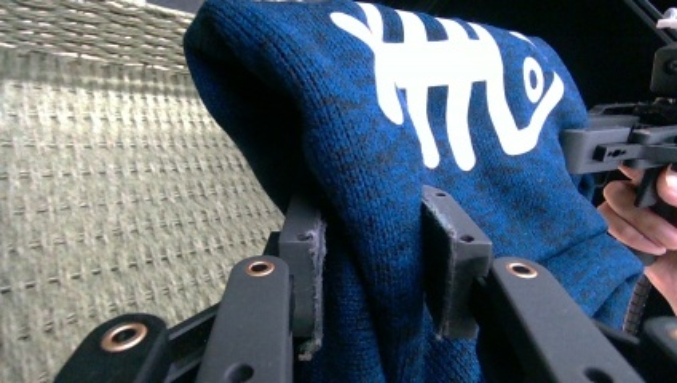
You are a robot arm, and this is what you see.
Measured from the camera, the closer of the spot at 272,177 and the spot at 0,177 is the spot at 272,177.
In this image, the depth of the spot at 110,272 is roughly 0.230 m.
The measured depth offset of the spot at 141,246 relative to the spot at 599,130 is 0.059 m.
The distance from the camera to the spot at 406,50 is 0.124 m.
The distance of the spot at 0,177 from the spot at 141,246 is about 0.094 m.
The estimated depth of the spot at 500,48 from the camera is 0.166 m.
